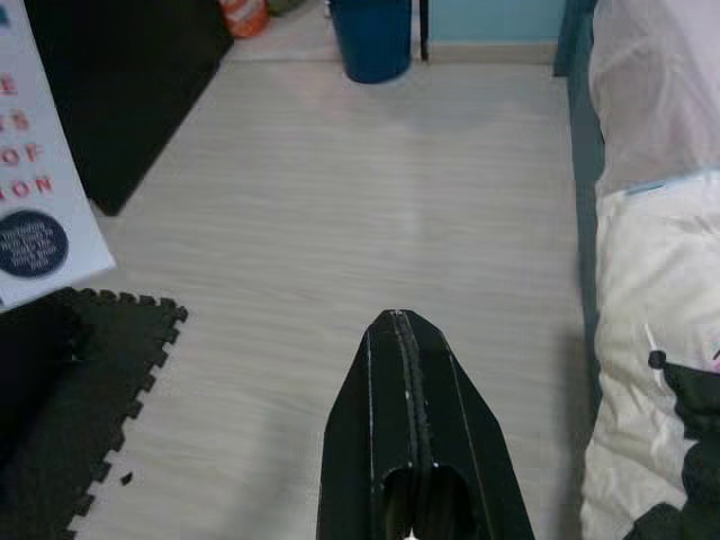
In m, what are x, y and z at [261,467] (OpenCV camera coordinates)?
(-0.166, 0.332, 0.780)

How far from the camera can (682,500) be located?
332 mm

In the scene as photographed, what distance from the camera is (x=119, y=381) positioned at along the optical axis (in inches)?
35.73

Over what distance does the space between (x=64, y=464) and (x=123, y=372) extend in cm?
17.5

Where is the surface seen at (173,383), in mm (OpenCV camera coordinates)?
(-354, 217, 882)

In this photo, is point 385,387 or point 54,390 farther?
point 54,390

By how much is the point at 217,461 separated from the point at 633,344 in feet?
2.196

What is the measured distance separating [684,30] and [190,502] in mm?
1010

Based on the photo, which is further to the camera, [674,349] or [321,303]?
[321,303]

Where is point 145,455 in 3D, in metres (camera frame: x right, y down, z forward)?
(-0.373, 0.323, 0.809)

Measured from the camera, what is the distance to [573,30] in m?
1.293

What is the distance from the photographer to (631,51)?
2.401 feet

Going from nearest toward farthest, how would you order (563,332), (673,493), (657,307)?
(673,493) → (657,307) → (563,332)

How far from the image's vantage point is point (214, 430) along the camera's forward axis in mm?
821

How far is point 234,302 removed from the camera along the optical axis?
98.2cm

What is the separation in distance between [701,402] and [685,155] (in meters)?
0.307

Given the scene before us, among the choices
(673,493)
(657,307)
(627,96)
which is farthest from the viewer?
(627,96)

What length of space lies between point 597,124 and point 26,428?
1209mm

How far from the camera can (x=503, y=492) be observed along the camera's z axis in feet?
0.219

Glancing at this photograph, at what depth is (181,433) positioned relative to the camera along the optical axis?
823 mm

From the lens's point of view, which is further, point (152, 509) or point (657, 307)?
point (152, 509)

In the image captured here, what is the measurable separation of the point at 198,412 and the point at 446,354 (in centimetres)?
85.1

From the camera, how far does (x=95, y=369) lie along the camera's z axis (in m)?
0.932
